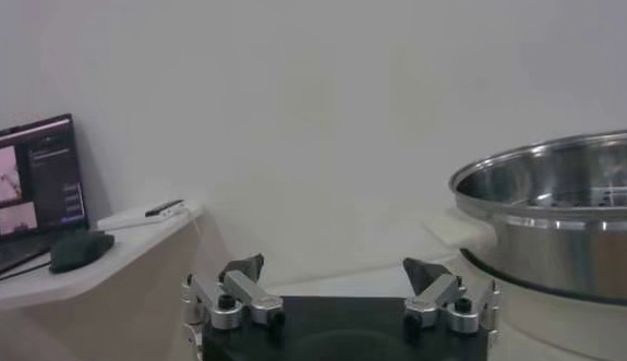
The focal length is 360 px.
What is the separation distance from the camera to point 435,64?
25.23 inches

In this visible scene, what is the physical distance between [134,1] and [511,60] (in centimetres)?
73.0

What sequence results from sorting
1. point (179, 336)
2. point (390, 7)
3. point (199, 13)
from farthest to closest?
point (179, 336), point (199, 13), point (390, 7)

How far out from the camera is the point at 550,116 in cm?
62.3

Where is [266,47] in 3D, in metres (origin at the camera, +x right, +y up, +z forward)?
(-0.090, 0.257, 0.689)

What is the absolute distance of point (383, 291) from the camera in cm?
65.1

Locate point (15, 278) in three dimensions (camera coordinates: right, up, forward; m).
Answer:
(-0.434, -0.143, 0.530)

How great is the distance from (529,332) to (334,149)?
460 mm

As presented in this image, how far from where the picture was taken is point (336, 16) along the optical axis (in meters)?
0.66

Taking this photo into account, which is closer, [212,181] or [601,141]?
[601,141]

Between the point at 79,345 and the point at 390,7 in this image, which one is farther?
the point at 79,345

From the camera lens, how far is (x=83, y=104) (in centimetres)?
77.7

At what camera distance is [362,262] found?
0.75 meters

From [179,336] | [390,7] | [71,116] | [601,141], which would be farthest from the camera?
[179,336]

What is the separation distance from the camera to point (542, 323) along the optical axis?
305 millimetres

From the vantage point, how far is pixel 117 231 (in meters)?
0.69

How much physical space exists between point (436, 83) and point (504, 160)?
23.0 cm

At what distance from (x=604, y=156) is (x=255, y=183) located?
1.897 ft

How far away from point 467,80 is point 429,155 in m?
0.15

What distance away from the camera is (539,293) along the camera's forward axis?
0.959ft

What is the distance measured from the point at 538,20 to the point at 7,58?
42.12 inches

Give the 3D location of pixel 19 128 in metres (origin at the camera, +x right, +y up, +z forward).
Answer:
(-0.652, 0.116, 0.799)

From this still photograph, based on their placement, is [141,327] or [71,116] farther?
[141,327]
